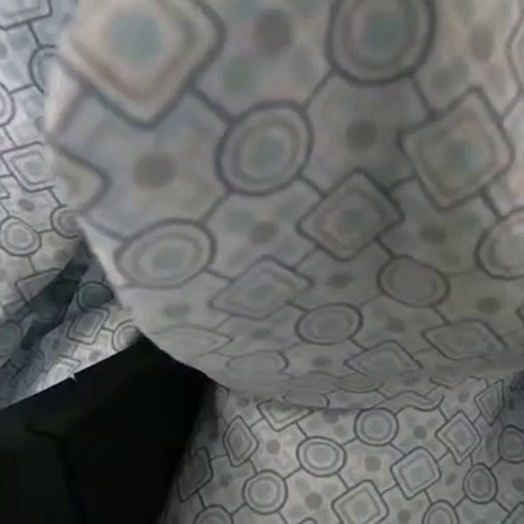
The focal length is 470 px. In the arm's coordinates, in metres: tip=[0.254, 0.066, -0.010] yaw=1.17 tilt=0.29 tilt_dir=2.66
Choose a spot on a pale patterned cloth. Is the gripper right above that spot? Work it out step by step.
Pale patterned cloth: pixel (338, 189)
Going straight down, the gripper lands at: (369, 349)
Gap right in the image ≈ -0.010 m
Gap up in the image ≈ 0.031 m
Image right, in the arm's axes = (cos(yaw), sin(yaw)) = (cos(1.17), sin(1.17)) = (0.390, 0.921)
Image up, in the arm's axes = (-sin(yaw), cos(yaw)) = (-0.921, 0.390)
Move = gap right × image right + gap up × image up = -0.010 × (0.390, 0.921) + 0.031 × (-0.921, 0.390) = (-0.032, 0.003) m
Goal = tip + move = (0.254, 0.066) + (-0.032, 0.003) = (0.222, 0.069) m
Length of the move = √((-0.032)² + 0.003²) = 0.032 m
Lined up (within 0.02 m)? 0.032 ≥ 0.02, so no
